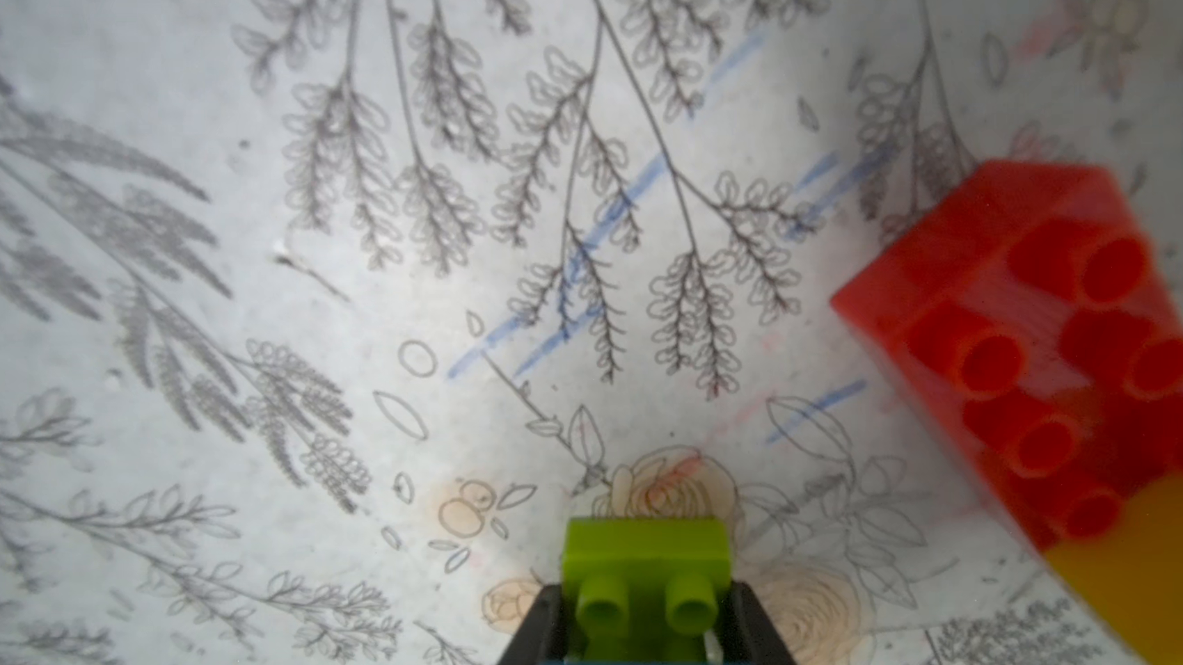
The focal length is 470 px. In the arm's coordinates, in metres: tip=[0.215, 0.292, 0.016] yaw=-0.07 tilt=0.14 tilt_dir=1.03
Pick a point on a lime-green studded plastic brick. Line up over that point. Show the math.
Lime-green studded plastic brick: pixel (644, 570)
Spot straight below the gripper: (647, 608)
Error right in the picture ≈ -0.001 m
Error up in the picture ≈ 0.014 m
Picture right, in the arm's axes = (cos(yaw), sin(yaw)) = (cos(-0.07), sin(-0.07)) = (0.998, -0.070)
Picture up, in the arm's axes = (-sin(yaw), cos(yaw)) = (0.070, 0.998)
Move = error right * picture right + error up * picture up = -0.001 * (0.998, -0.070) + 0.014 * (0.070, 0.998) = (0.000, 0.014) m
New position = tip + move = (0.215, 0.292) + (0.000, 0.014) = (0.215, 0.306) m
Distance to move = sqrt(0.000^2 + 0.014^2) = 0.014 m
Lined up before the move (within 0.02 m)? 0.014 < 0.02, so yes
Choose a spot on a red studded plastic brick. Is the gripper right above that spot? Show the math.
Red studded plastic brick: pixel (1014, 305)
Spot straight below the gripper: (647, 608)
Error right in the picture ≈ 0.046 m
Error up in the picture ≈ 0.063 m
Picture right, in the arm's axes = (cos(yaw), sin(yaw)) = (cos(-0.07), sin(-0.07)) = (0.998, -0.070)
Picture up, in the arm's axes = (-sin(yaw), cos(yaw)) = (0.070, 0.998)
Move = error right * picture right + error up * picture up = 0.046 * (0.998, -0.070) + 0.063 * (0.070, 0.998) = (0.050, 0.060) m
New position = tip + move = (0.215, 0.292) + (0.050, 0.060) = (0.265, 0.352) m
Distance to move = sqrt(0.050^2 + 0.060^2) = 0.078 m
Lined up (within 0.02 m)? 0.078 >= 0.02, so no
